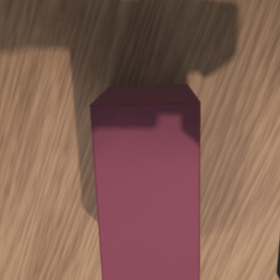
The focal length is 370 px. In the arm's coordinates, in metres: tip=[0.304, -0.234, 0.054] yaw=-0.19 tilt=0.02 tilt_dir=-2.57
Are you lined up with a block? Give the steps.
Block: pixel (148, 181)
Going straight down, the gripper lands at: (124, 194)
Offset right in the picture ≈ 0.009 m
Offset up in the picture ≈ 0.006 m
Picture right, in the arm's axes = (cos(yaw), sin(yaw)) = (cos(-0.19), sin(-0.19)) = (0.982, -0.189)
Picture up, in the arm's axes = (-sin(yaw), cos(yaw)) = (0.189, 0.982)
Move = offset right × picture right + offset up × picture up = 0.009 × (0.982, -0.189) + 0.006 × (0.189, 0.982) = (0.010, 0.004) m
New position = tip + move = (0.304, -0.234) + (0.010, 0.004) = (0.314, -0.230) m
Distance to move = √(0.010² + 0.004²) = 0.011 m
Lined up (within 0.02 m)? 0.011 < 0.02, so yes
